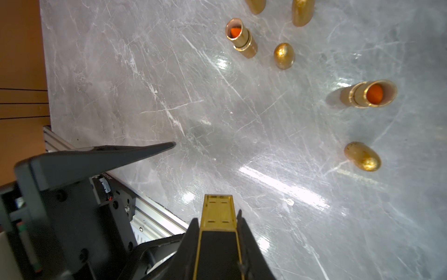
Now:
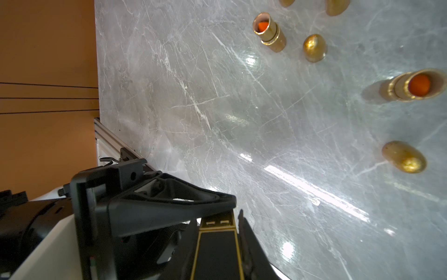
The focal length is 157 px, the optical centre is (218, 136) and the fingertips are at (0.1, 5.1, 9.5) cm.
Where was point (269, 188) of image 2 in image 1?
[246, 192]
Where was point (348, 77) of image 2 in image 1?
[314, 84]
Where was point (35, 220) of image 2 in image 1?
out of view
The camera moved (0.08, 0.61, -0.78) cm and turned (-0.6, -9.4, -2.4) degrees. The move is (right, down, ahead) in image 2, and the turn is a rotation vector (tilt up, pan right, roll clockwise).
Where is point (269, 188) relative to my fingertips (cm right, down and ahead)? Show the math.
In image 1: (246, 192)
Lens distortion: small
With the camera's turn undone = (246, 192) rotated by (0.6, 9.4, 2.4) degrees = (271, 194)
Parallax in y = 194 - 188 = 6 px, too small to triangulate
Depth ~ 22.1 cm
Right of the camera ~ 7.2 cm
Down from the camera ~ 6.8 cm
From the fingertips = (right, down, depth) - fingertips = (7.2, 6.8, 22.1) - (0.1, 5.1, 9.5) = (7.1, 1.7, 12.6) cm
Is that point where the fingertips would close? no
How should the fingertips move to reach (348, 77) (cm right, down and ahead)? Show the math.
In image 1: (314, 84)
Lens distortion: small
With the camera's turn undone = (314, 84) rotated by (0.6, 9.4, 2.4) degrees = (357, 80)
Parallax in x = 357 - 348 = 9 px, too small to triangulate
Depth ~ 15.4 cm
Right of the camera ~ 12.8 cm
Down from the camera ~ -5.4 cm
From the fingertips = (right, down, depth) - fingertips = (12.8, -5.4, 15.4) - (0.1, 5.1, 9.5) = (12.7, -10.5, 5.9) cm
Is that point where the fingertips would close? no
